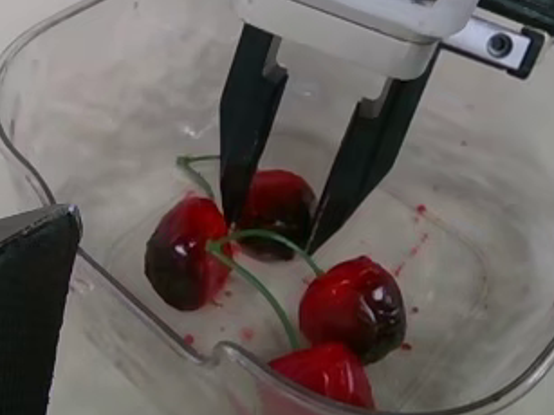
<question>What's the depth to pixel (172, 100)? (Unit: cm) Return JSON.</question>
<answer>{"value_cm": 27.4}</answer>
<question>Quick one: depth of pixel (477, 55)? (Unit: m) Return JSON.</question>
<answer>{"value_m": 0.164}</answer>
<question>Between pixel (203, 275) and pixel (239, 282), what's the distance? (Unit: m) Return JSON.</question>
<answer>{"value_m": 0.023}</answer>
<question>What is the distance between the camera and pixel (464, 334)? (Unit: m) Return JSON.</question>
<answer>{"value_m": 0.228}</answer>
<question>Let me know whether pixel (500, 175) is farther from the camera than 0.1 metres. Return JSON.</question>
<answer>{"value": true}</answer>
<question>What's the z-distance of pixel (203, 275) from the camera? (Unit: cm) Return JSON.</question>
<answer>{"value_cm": 20.8}</answer>
